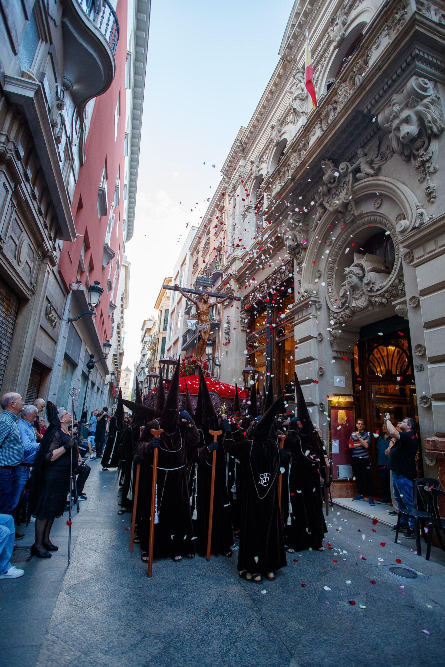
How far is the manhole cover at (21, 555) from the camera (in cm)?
444.1
